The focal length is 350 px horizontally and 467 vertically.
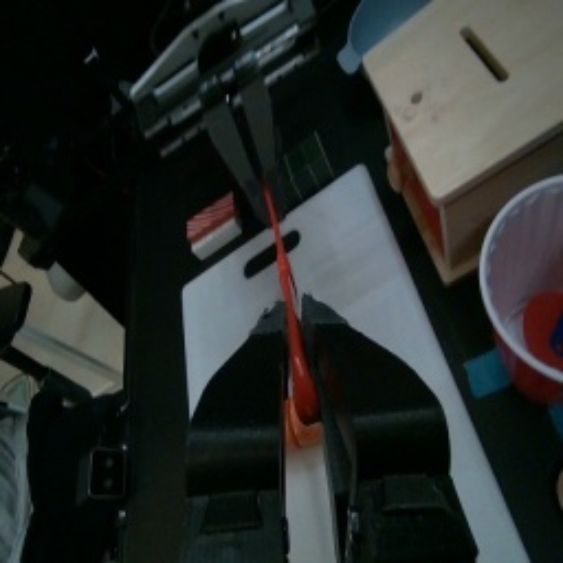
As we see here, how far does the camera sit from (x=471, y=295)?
0.993 feet

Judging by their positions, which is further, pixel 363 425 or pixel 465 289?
pixel 465 289

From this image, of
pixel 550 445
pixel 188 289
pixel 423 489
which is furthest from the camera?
pixel 188 289

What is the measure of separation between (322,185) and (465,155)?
0.209 m

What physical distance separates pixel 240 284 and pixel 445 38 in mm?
292

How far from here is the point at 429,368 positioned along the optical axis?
0.971 feet

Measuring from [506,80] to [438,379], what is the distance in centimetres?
18.2

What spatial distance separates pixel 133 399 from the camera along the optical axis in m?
0.459

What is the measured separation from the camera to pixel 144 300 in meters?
0.531

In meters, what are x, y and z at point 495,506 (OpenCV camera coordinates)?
(0.151, 0.118, 0.240)

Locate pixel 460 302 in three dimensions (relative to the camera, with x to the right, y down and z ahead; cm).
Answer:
(16.0, 1.3, 30.5)

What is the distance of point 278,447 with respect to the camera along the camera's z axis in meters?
0.072

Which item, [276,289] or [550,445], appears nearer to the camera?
[550,445]

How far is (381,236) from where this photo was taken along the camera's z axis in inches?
14.55

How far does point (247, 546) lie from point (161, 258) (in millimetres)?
524

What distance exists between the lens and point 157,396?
43.9cm

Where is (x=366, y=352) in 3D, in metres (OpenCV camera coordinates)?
(0.024, 0.015, 0.098)

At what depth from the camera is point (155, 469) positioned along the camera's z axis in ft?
1.295

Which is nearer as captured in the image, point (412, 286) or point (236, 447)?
point (236, 447)

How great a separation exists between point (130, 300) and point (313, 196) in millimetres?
316

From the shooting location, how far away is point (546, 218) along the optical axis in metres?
0.227

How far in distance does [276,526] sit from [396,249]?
0.317m

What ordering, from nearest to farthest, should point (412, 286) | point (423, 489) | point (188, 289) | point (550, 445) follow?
point (423, 489)
point (550, 445)
point (412, 286)
point (188, 289)
